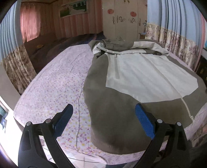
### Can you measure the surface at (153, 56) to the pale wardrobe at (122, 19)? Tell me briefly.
Around 249.6 cm.

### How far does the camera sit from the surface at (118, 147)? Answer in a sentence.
It's roughly 8.2 cm from the lens.

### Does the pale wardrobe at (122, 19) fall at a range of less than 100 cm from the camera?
No.

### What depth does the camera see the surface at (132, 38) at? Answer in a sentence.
I'd estimate 235.1 cm.

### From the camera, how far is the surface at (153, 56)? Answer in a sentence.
That's 36.6 cm.

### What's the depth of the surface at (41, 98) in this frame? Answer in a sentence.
The depth is 18.6 cm.

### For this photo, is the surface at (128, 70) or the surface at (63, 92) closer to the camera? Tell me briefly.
The surface at (63, 92), it seems.

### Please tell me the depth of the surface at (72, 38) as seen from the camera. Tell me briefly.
221.0 cm, roughly.

